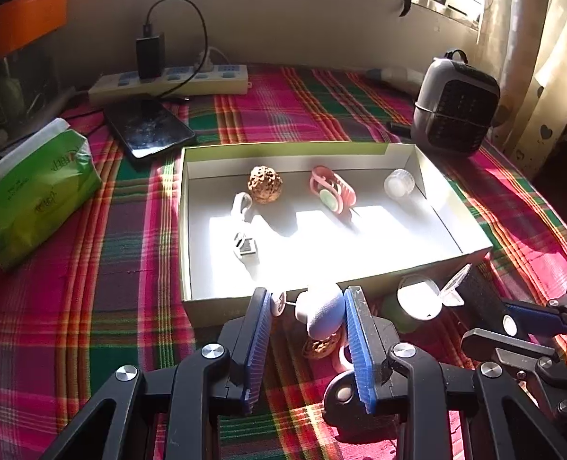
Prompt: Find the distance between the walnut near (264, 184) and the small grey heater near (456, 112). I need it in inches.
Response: Roughly 10.6 inches.

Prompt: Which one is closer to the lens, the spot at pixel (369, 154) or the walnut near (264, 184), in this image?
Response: The walnut near (264, 184) is nearer the lens.

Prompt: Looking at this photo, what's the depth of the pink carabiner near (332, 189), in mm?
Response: 248 millimetres, roughly.

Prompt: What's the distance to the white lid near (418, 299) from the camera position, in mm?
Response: The depth is 169 millimetres.

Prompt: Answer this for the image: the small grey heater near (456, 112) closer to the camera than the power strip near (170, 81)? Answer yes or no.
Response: Yes.

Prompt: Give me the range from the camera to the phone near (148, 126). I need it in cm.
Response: That's 30.2 centimetres.

